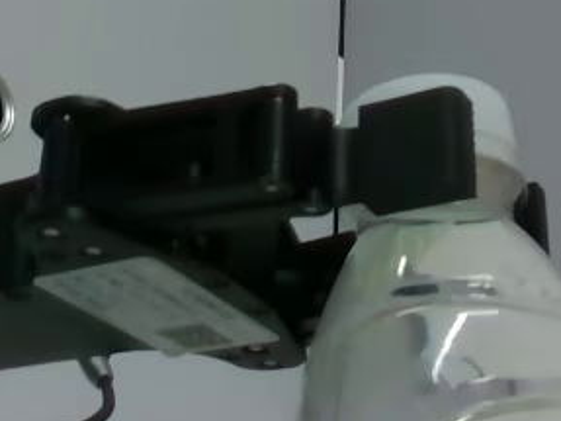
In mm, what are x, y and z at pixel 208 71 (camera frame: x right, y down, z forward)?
(-50, -97, 817)

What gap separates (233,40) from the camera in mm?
822

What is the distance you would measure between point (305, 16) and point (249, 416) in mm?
292

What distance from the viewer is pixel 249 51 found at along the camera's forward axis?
0.828 m

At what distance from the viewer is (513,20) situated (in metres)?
0.680

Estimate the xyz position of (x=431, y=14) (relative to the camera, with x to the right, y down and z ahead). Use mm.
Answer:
(95, -124, 755)

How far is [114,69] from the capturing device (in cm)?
78.8

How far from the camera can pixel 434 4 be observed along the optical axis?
752mm

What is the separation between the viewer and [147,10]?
79.2 cm

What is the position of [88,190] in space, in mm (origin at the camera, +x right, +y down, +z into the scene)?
(-37, -4, 226)

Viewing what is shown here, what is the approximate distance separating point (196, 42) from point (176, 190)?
1.970 feet

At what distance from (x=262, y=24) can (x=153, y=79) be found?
0.296 ft

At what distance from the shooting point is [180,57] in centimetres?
80.7

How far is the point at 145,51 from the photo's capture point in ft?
2.610

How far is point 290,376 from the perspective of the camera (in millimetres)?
879
